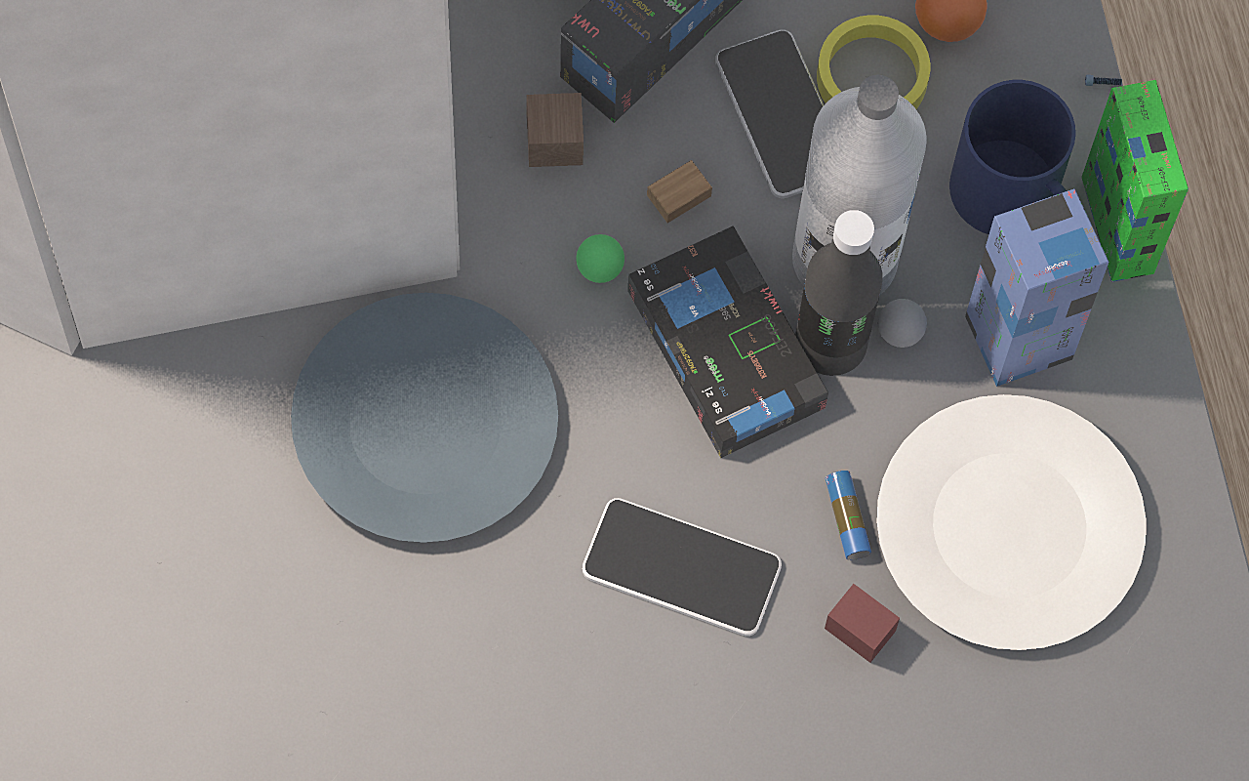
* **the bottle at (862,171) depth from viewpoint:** 2.77 meters
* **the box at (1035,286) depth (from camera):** 2.79 meters
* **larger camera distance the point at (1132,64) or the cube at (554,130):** the point at (1132,64)
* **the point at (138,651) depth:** 2.88 meters
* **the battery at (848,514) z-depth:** 2.91 meters
